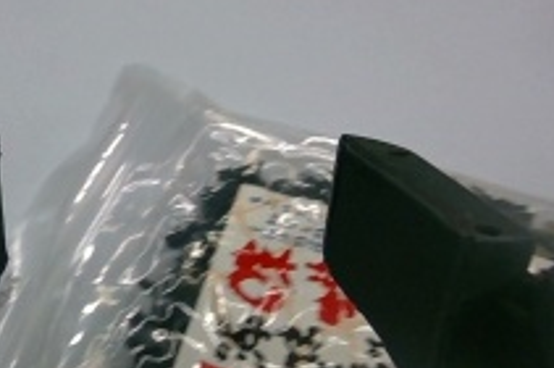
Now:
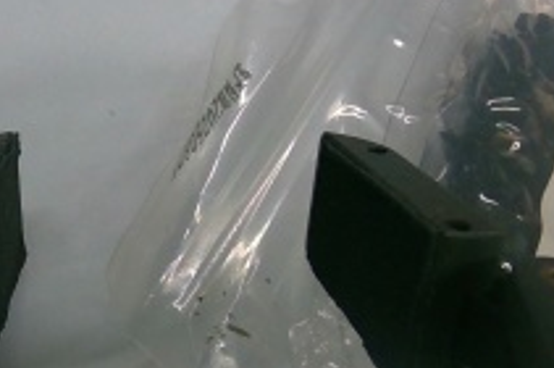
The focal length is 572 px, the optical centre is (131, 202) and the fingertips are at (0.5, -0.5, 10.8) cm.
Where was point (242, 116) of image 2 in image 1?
[11, 310]
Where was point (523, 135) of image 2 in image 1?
[188, 269]
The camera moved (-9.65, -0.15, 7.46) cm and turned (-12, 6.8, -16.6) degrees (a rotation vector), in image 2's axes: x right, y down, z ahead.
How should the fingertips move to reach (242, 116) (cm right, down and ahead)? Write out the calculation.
Match in image 1: (11, 310)
Lens distortion: small
With the camera's turn undone = (11, 310) rotated by (12, -6.8, 16.6) degrees = (-69, 143)
Shift in x = -69 - 242 = -311 px
Pixels from centre = -69 - 131 = -200 px
Depth = (focal length · move right - pixels from centre · move ahead) / shift = (572 · (-9.65) - (-200) · 7.46) / (-311) = (-5519.8 - (-1492)) / (-311) = -4027.8 / (-311) = 13.0 cm
Right of the camera = (x - centre x) · depth / focal length = (242 - 131) · 13.0 / 572 = 2.5 cm
Down from the camera = (y - centre y) · depth / focal length = (116 - 202) · 13.0 / 572 = -2.0 cm
Offset = (right, down, depth) - fingertips = (2.5, -2.0, 13.0) - (0.5, -0.5, 10.8) = (2.0, -1.5, 2.2) cm
Between the fingers? no
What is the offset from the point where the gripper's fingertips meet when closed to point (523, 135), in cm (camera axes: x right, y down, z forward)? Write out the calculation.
Match in image 1: (188, 269)
Lens distortion: small
With the camera's turn undone = (188, 269) rotated by (12, -6.8, 16.6) degrees = (116, 154)
Shift in x = 116 - 523 = -407 px
Pixels from centre = 116 - 131 = -15 px
Depth = (focal length · move right - pixels from centre · move ahead) / shift = (572 · (-9.65) - (-15) · 7.46) / (-407) = (-5519.8 - (-111.9)) / (-407) = -5407.9 / (-407) = 13.3 cm
Right of the camera = (x - centre x) · depth / focal length = (523 - 131) · 13.3 / 572 = 9.1 cm
Down from the camera = (y - centre y) · depth / focal length = (135 - 202) · 13.3 / 572 = -1.6 cm
Offset = (right, down, depth) - fingertips = (9.1, -1.6, 13.3) - (0.5, -0.5, 10.8) = (8.6, -1.1, 2.5) cm
Between the fingers? no
